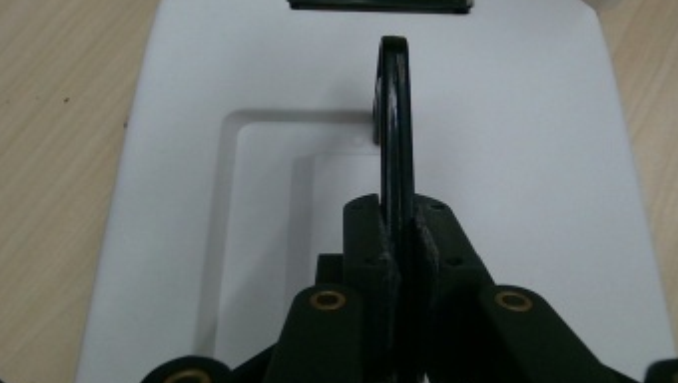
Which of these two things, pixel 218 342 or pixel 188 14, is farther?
pixel 188 14

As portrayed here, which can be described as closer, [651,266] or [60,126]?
[651,266]

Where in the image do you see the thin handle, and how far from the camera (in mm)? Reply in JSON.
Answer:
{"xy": [393, 112], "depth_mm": 110}

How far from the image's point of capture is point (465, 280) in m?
0.077

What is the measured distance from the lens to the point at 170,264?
0.171 metres

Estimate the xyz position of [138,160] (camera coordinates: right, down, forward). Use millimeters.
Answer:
(-82, -13, 181)

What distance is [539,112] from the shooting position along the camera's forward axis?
180 millimetres

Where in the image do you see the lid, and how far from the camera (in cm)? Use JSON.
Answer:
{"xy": [531, 162], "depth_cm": 17.6}

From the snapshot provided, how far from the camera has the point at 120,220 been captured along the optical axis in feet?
0.575

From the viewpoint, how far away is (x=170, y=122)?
0.184m

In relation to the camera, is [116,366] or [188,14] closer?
[116,366]

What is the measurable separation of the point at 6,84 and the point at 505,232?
0.810 ft

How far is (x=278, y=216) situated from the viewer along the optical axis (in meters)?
0.178

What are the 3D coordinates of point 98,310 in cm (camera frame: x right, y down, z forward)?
(-9.2, 4.5, 16.7)

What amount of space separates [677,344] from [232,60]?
231mm

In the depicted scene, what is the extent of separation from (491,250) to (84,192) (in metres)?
0.185

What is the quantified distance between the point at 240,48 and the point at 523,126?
0.125 meters

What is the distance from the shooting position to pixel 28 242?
0.663 feet

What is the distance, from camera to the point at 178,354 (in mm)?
162
